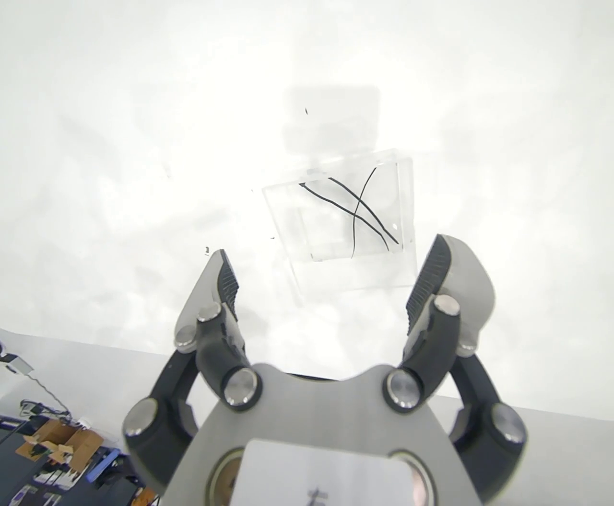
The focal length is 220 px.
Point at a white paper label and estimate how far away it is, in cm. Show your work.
Position in the image: (276, 473)
Endpoints: (239, 472), (411, 472)
Apparent size = 411 - 239 = 172 px
True size ~ 3.6 cm
Distance from the camera = focal length * true size / apparent size = 220 * 3.6 / 172 = 4.6 cm
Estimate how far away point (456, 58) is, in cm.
12.2
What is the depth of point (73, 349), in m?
0.460
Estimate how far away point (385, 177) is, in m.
0.161
